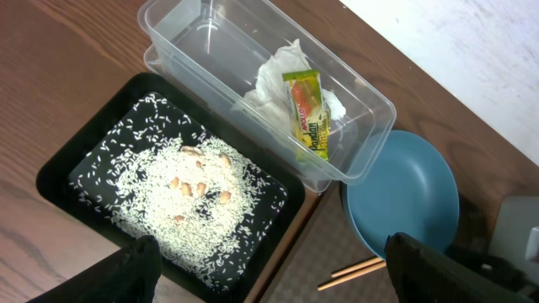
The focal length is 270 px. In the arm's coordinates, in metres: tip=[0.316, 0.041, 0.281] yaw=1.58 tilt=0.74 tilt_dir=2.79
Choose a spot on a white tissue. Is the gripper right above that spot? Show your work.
White tissue: pixel (266, 98)
Spot straight below the gripper: (204, 223)
Offset right in the image ≈ 0.078 m
Offset up in the image ≈ 0.180 m
Image right, in the arm's axes = (cos(yaw), sin(yaw)) = (cos(1.58), sin(1.58)) = (-0.009, 1.000)
Image up, in the arm's axes = (-sin(yaw), cos(yaw)) = (-1.000, -0.009)
Move = offset right · image right + offset up · image up = 0.078 · (-0.009, 1.000) + 0.180 · (-1.000, -0.009) = (-0.181, 0.076) m
Target = tip + move = (0.316, 0.041) + (-0.181, 0.076) = (0.135, 0.117) m
Distance to move = √((-0.181)² + 0.076²) = 0.196 m
Lined up (within 0.02 m)? 0.196 ≥ 0.02, so no
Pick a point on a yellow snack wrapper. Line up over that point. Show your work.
Yellow snack wrapper: pixel (309, 110)
Spot straight below the gripper: (204, 223)
Offset right in the image ≈ 0.135 m
Offset up in the image ≈ 0.160 m
Image right, in the arm's axes = (cos(yaw), sin(yaw)) = (cos(1.58), sin(1.58)) = (-0.009, 1.000)
Image up, in the arm's axes = (-sin(yaw), cos(yaw)) = (-1.000, -0.009)
Move = offset right · image right + offset up · image up = 0.135 · (-0.009, 1.000) + 0.160 · (-1.000, -0.009) = (-0.161, 0.134) m
Target = tip + move = (0.316, 0.041) + (-0.161, 0.134) = (0.155, 0.175) m
Distance to move = √((-0.161)² + 0.134²) = 0.209 m
Lined up before the move (within 0.02 m)? 0.209 ≥ 0.02, so no
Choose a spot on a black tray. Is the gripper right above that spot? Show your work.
Black tray: pixel (70, 161)
Spot straight below the gripper: (204, 223)
Offset right in the image ≈ -0.164 m
Offset up in the image ≈ 0.073 m
Image right, in the arm's axes = (cos(yaw), sin(yaw)) = (cos(1.58), sin(1.58)) = (-0.009, 1.000)
Image up, in the arm's axes = (-sin(yaw), cos(yaw)) = (-1.000, -0.009)
Move = offset right · image right + offset up · image up = -0.164 · (-0.009, 1.000) + 0.073 · (-1.000, -0.009) = (-0.072, -0.165) m
Target = tip + move = (0.316, 0.041) + (-0.072, -0.165) = (0.244, -0.124) m
Distance to move = √((-0.072)² + (-0.165)²) = 0.180 m
Lined up (within 0.02 m)? 0.180 ≥ 0.02, so no
